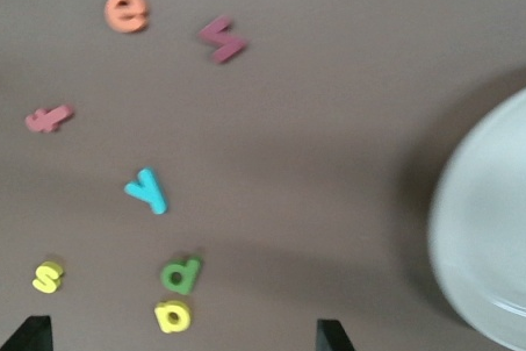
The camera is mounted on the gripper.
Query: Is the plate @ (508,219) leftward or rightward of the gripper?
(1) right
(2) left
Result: (1)
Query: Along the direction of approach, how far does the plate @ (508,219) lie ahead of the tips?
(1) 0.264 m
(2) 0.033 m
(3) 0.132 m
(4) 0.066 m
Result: (3)
